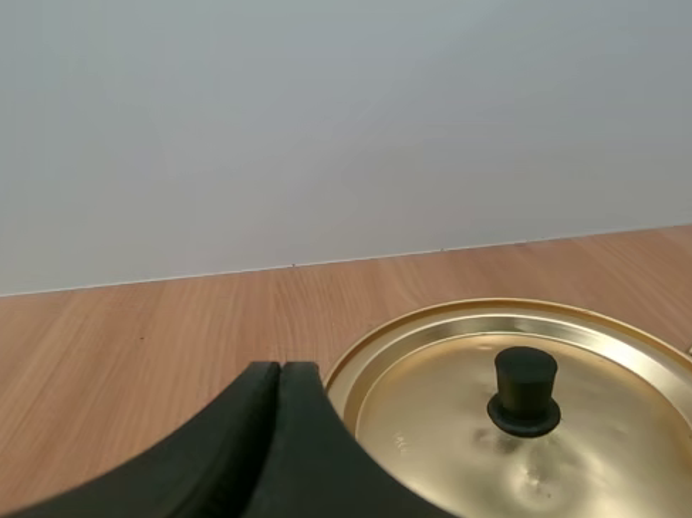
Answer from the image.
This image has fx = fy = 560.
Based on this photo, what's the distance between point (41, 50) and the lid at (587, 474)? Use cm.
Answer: 44.3 centimetres
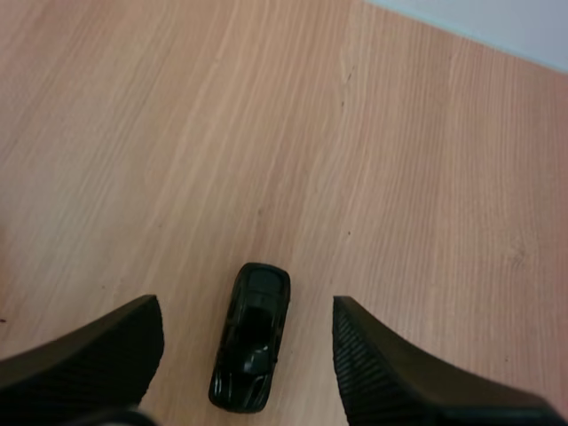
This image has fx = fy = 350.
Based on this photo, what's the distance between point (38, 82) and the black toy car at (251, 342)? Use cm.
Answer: 18.6 centimetres
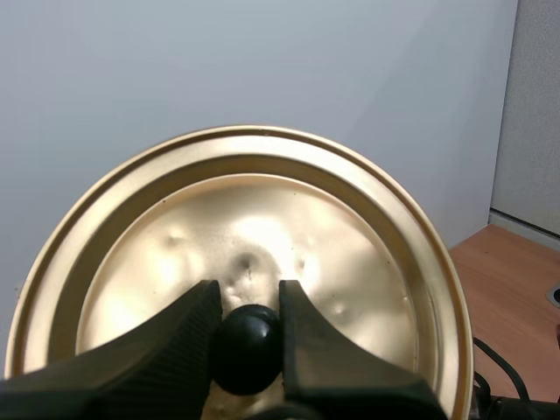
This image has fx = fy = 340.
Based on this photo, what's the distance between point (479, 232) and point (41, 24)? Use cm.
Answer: 85.9 centimetres
